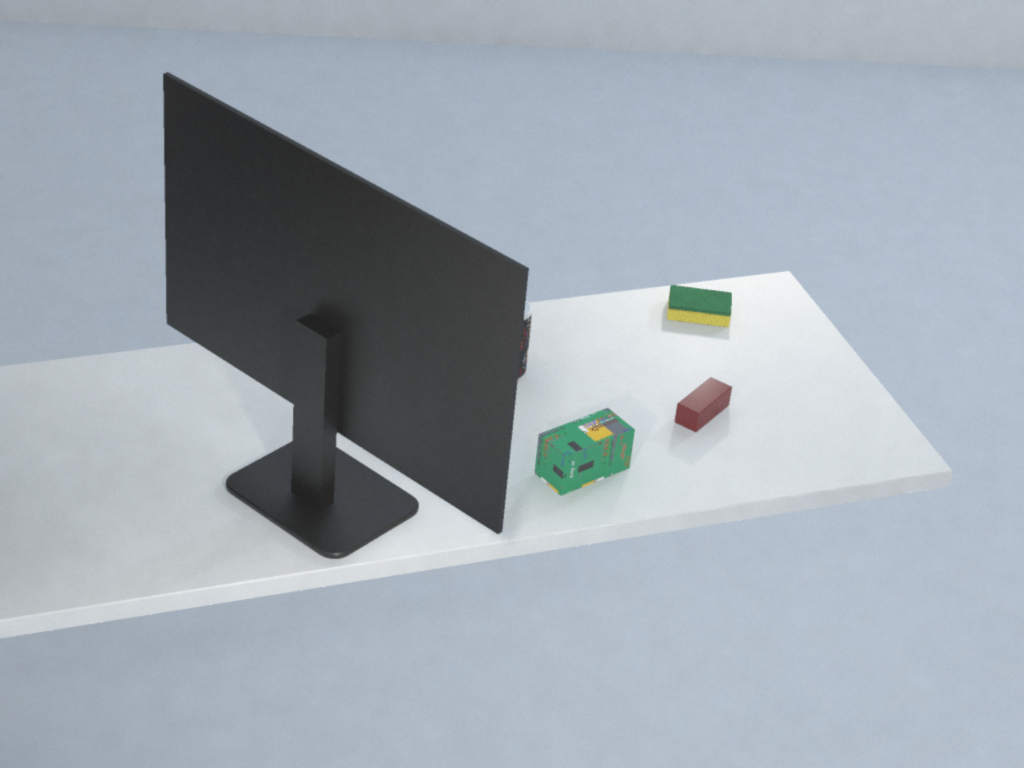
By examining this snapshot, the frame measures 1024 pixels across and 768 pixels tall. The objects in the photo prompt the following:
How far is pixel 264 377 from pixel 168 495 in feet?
0.653

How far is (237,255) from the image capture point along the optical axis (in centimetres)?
272.9

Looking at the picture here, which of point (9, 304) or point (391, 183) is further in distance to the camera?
point (391, 183)

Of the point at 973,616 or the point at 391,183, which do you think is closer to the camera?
the point at 973,616

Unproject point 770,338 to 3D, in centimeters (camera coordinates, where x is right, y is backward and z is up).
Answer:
(39.0, -322.2, 6.9)

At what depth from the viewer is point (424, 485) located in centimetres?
264.8

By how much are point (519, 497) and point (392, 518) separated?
0.183m

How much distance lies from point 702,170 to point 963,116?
80.4cm

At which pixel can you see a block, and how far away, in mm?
(703, 404), 3005 mm

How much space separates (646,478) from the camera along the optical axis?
9.546 feet

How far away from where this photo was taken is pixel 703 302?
3240 millimetres

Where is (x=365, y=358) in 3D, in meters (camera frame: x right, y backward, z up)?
(-0.180, -2.630, 0.031)

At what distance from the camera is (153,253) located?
4640 millimetres

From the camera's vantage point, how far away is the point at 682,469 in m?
2.933

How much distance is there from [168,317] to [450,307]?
56.8cm

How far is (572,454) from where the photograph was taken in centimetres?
283.0

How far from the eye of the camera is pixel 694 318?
3232 mm

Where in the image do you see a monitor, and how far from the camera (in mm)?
[340, 325], 2639 mm

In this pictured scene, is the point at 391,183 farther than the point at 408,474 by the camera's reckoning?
Yes
